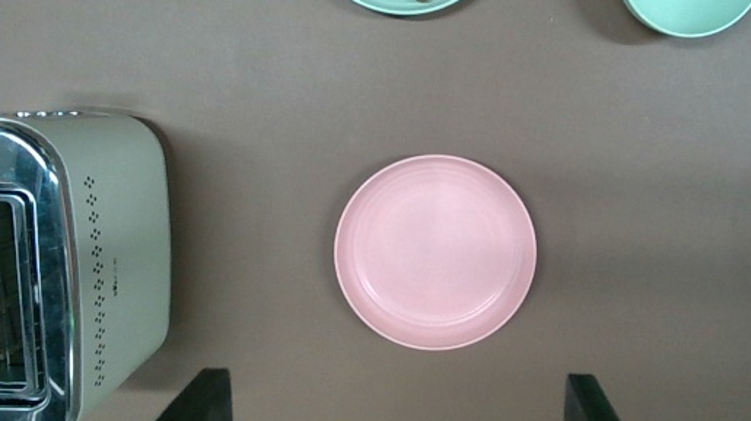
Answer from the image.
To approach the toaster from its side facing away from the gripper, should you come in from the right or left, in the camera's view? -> left
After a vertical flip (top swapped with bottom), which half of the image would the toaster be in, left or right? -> left
